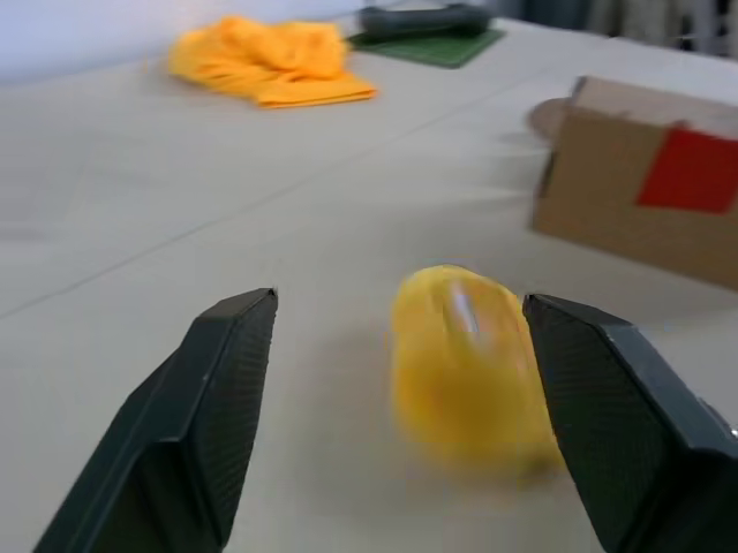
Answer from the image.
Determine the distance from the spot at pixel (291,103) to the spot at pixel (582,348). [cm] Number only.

50.8

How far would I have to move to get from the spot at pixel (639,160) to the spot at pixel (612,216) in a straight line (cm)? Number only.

4.1

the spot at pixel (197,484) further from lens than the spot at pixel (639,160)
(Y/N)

N.

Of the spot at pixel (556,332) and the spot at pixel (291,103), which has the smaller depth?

spot at pixel (556,332)

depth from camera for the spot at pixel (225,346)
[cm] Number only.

7.0

